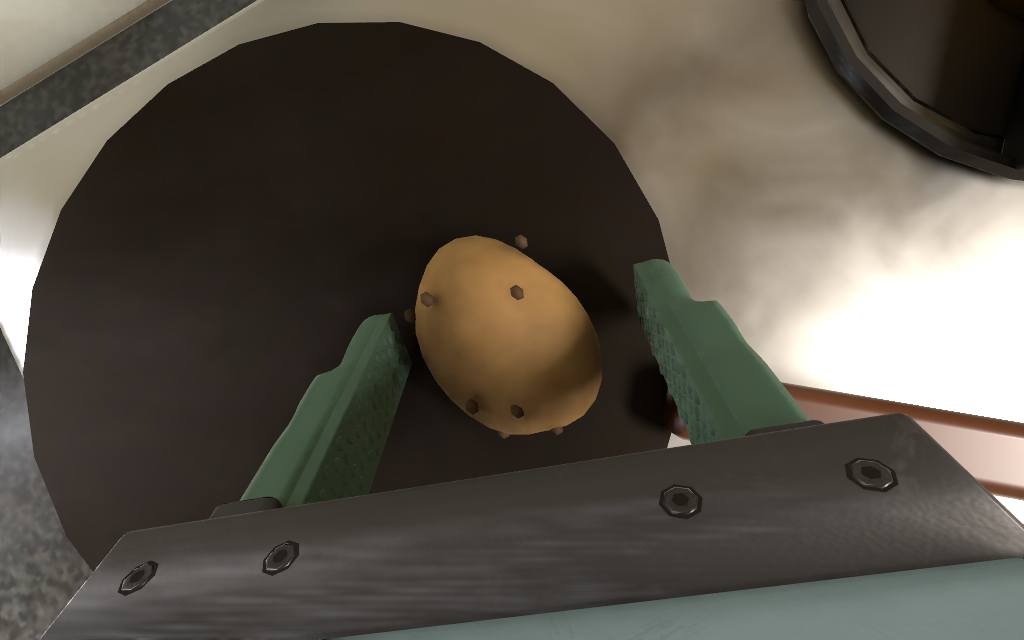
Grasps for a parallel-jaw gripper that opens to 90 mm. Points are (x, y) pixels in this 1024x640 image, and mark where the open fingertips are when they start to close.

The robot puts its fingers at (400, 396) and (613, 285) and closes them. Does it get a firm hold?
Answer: No

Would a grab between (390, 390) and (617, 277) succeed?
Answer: No

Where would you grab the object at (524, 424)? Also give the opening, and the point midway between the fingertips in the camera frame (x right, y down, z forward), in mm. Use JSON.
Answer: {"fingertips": [[422, 228], [590, 450]], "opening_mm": 87, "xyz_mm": [-2, 5, 151]}

